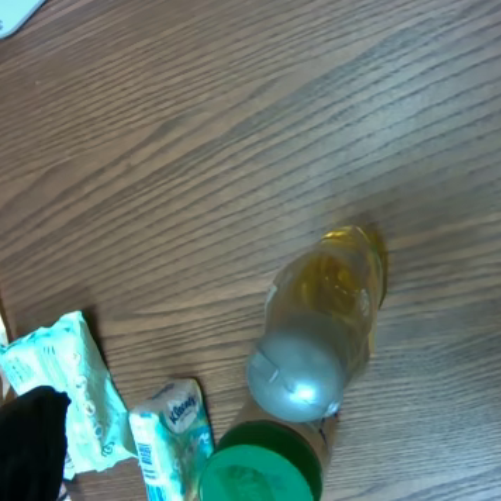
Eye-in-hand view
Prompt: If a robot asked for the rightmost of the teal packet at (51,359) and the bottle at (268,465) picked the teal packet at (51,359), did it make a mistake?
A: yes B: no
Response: A

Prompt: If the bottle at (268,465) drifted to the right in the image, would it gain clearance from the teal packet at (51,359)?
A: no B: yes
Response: B

